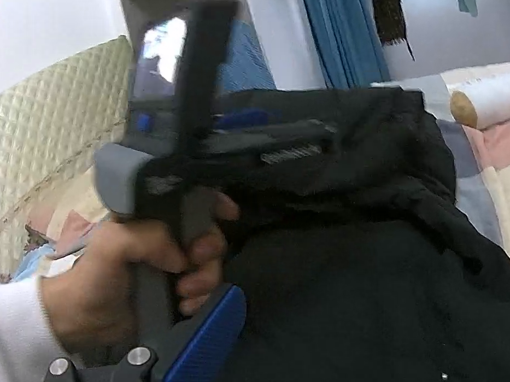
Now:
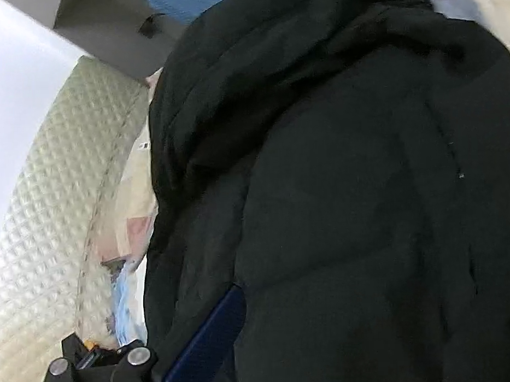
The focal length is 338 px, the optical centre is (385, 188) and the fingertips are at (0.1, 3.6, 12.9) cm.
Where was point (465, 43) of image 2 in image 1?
[486, 262]
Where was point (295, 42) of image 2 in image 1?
[328, 176]
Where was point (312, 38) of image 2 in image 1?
[341, 179]
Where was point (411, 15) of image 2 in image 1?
[445, 209]
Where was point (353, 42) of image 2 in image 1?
[380, 205]
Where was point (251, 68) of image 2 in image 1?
[279, 175]
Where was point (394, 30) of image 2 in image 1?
[421, 215]
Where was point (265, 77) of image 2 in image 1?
[282, 190]
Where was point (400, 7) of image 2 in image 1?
[433, 193]
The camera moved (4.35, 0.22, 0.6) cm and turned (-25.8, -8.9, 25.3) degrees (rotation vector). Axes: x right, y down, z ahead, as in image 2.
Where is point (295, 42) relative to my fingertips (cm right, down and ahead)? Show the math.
Match in image 1: (328, 176)
Lens distortion: too large to triangulate
Estimated depth ≈ 28.0 cm
Right of the camera ≈ -8.2 cm
Down from the camera ≈ -13.3 cm
From the fingertips = (right, down, depth) - fingertips = (-8.2, -13.3, 28.0) - (0.1, 3.6, 12.9) = (-8.3, -16.9, 15.1) cm
If I closed now, would that point be between the fingertips? no
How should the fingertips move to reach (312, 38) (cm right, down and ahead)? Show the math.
Match in image 1: (341, 179)
Lens distortion: too large to triangulate
Estimated depth ≈ 27.4 cm
Right of the camera ≈ -6.5 cm
Down from the camera ≈ -13.3 cm
From the fingertips = (right, down, depth) - fingertips = (-6.5, -13.3, 27.4) - (0.1, 3.6, 12.9) = (-6.6, -16.9, 14.5) cm
If I closed now, would that point be between the fingertips? no
